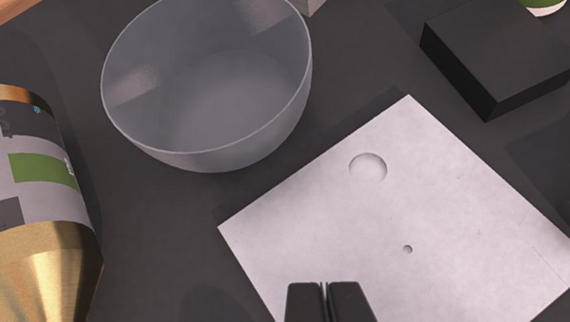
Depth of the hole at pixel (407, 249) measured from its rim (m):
0.003
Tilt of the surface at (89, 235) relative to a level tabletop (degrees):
87
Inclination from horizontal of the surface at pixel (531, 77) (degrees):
0
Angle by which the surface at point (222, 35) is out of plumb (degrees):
23
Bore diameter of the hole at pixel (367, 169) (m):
0.024
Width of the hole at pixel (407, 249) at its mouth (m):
0.005
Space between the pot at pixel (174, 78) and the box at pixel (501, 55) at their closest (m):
0.085
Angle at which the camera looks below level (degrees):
63
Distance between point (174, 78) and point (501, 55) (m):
0.231
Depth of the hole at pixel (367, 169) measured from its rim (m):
0.004
